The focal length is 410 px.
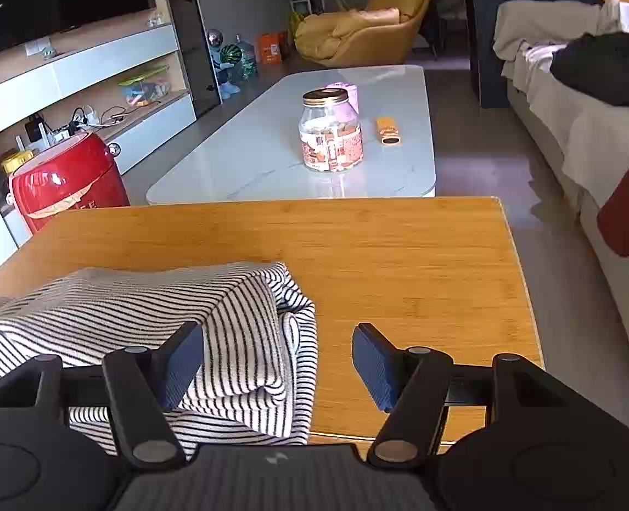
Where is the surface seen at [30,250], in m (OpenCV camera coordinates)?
(-0.378, -0.002, 0.453)

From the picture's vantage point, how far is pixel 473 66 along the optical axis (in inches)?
89.48

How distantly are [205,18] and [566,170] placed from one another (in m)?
3.189

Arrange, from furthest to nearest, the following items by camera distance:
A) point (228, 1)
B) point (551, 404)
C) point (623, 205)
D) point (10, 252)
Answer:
point (228, 1) > point (10, 252) > point (623, 205) > point (551, 404)

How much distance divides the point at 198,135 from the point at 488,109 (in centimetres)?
181.0

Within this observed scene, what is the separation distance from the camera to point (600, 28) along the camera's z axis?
145.8cm

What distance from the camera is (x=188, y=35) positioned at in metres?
2.575

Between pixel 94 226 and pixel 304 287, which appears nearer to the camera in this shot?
pixel 304 287

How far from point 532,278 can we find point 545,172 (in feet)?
2.251

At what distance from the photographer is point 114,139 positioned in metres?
2.010

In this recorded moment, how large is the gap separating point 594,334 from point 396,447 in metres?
1.027

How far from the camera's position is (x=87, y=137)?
76.2 centimetres

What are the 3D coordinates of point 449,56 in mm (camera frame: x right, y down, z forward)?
(1395, -1967, 3614)

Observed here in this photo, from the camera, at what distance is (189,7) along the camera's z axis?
253.4 centimetres

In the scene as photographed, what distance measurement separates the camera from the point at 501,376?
80mm

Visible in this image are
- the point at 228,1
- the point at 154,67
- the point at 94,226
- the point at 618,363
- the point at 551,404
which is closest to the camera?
the point at 551,404

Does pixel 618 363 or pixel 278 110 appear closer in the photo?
pixel 618 363

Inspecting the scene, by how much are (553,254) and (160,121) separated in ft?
7.521

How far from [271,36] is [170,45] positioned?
2.248 metres

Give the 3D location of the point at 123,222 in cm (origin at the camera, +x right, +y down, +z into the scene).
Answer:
(-23.6, -4.0, 46.8)

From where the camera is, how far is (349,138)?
74.0 cm

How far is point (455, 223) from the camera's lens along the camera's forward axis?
365 millimetres

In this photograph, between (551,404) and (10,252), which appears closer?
(551,404)
